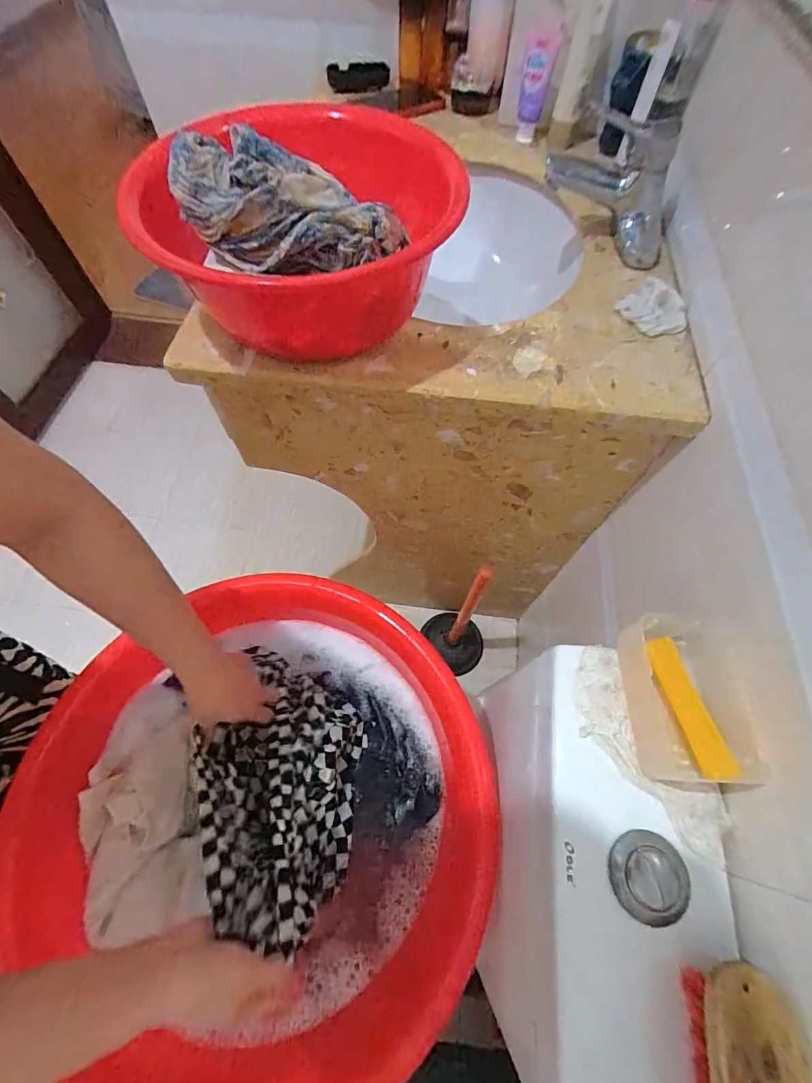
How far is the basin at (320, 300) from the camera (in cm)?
45.0
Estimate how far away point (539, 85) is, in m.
0.611
